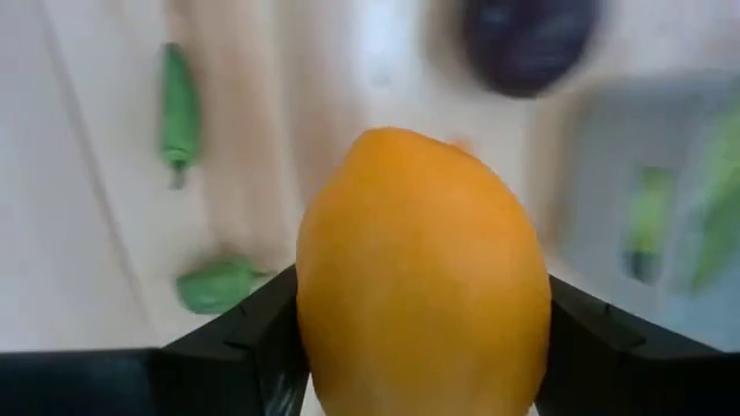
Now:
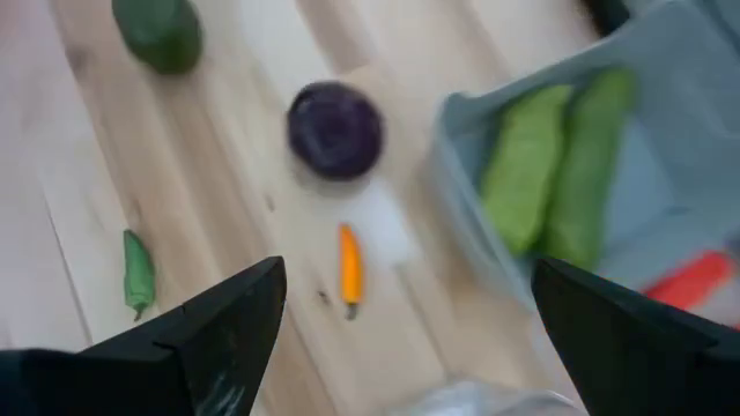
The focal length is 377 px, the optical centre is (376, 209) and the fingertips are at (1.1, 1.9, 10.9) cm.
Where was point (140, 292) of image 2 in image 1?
[180, 148]
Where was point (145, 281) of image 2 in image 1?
[187, 136]
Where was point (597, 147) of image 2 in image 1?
out of view
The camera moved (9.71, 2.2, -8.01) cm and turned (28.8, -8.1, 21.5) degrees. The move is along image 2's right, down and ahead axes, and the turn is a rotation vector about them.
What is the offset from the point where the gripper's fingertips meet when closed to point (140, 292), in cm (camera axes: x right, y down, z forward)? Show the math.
In image 1: (180, 148)
Lens distortion: small
With the camera's turn undone = (180, 148) rotated by (-28.8, 8.1, -21.5) degrees = (256, 408)
Disparity in x = 256 - 140 = 116 px
Pixels from centre = 256 - 376 = -120 px
Depth = (focal length · move right - pixels from centre · move ahead) / disparity = (377 · 9.71 - (-120) · (-8.01)) / 116 = (3660.67 - 961.2) / 116 = 2699.47 / 116 = 23.3 cm
Right of the camera ≈ -14.8 cm
Down from the camera ≈ 5.2 cm
Offset = (right, down, depth) - fingertips = (-14.8, 5.2, 23.3) - (1.1, 1.9, 10.9) = (-15.9, 3.3, 12.4) cm
Between the fingers? no
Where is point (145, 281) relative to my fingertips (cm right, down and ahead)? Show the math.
In image 1: (187, 136)
Lens distortion: small
With the camera's turn undone = (187, 136) rotated by (-28.8, 8.1, -21.5) degrees = (261, 392)
Disparity in x = 261 - 145 = 116 px
Pixels from centre = 261 - 376 = -115 px
Depth = (focal length · move right - pixels from centre · move ahead) / disparity = (377 · 9.71 - (-115) · (-8.01)) / 116 = (3660.67 - 921.15) / 116 = 2739.52 / 116 = 23.6 cm
Right of the camera ≈ -14.7 cm
Down from the camera ≈ 4.5 cm
Offset = (right, down, depth) - fingertips = (-14.7, 4.5, 23.6) - (1.1, 1.9, 10.9) = (-15.8, 2.6, 12.7) cm
Between the fingers? no
